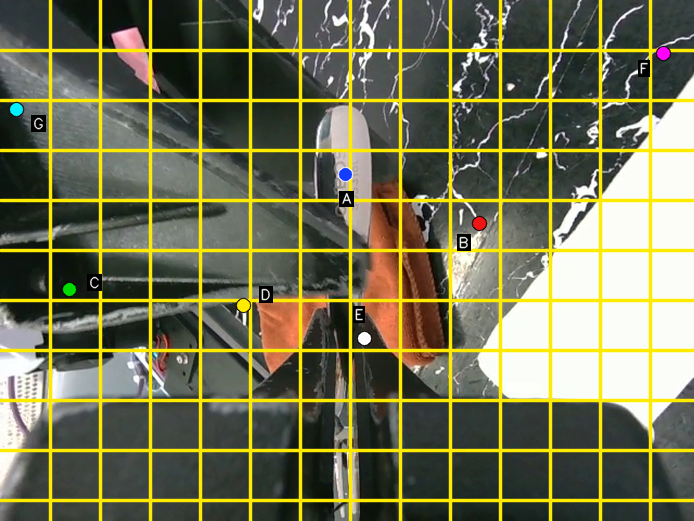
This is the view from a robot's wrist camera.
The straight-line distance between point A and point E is 4.3 cm.
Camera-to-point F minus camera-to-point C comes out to 12.5 cm.
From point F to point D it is 39.5 cm.
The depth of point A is 10.2 cm.
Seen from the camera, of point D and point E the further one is point D.
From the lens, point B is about 29.1 cm away.
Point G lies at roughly 7.8 cm from the camera.
